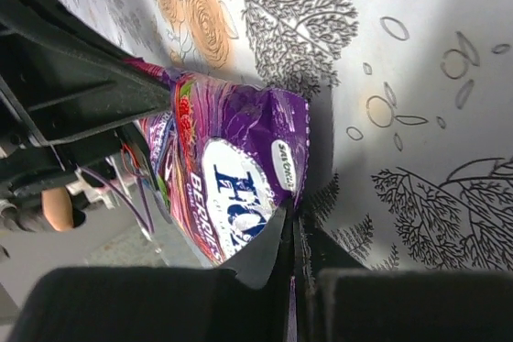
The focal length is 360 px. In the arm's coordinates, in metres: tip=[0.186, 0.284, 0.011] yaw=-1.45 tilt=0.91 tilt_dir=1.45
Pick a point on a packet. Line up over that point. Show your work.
Packet: pixel (231, 143)
Going straight down, the gripper lands at: (305, 200)
Error right in the image ~ -0.024 m
Error up in the image ~ 0.025 m
Image right, in the arm's axes = (cos(yaw), sin(yaw)) = (cos(-1.45), sin(-1.45)) = (0.121, -0.993)
Image up, in the arm's axes = (-sin(yaw), cos(yaw)) = (0.993, 0.121)
Move = error right * image right + error up * image up = -0.024 * (0.121, -0.993) + 0.025 * (0.993, 0.121) = (0.022, 0.027) m
Target = tip + move = (0.186, 0.284) + (0.022, 0.027) = (0.208, 0.311) m
Length of the move = sqrt(0.022**2 + 0.027**2) = 0.035 m
Lined up already (within 0.02 m)? 0.035 >= 0.02, so no
